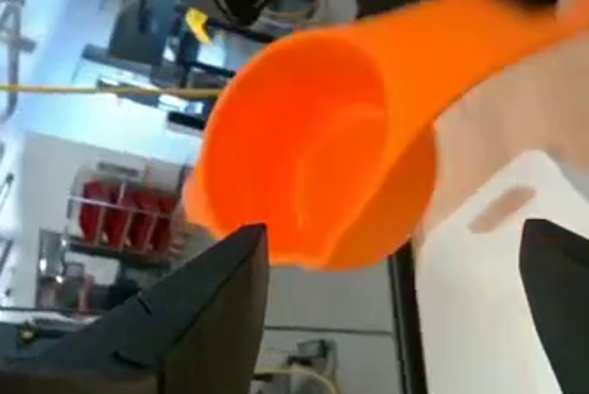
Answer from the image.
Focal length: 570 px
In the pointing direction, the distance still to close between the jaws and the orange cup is 10cm.
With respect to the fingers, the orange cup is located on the left.
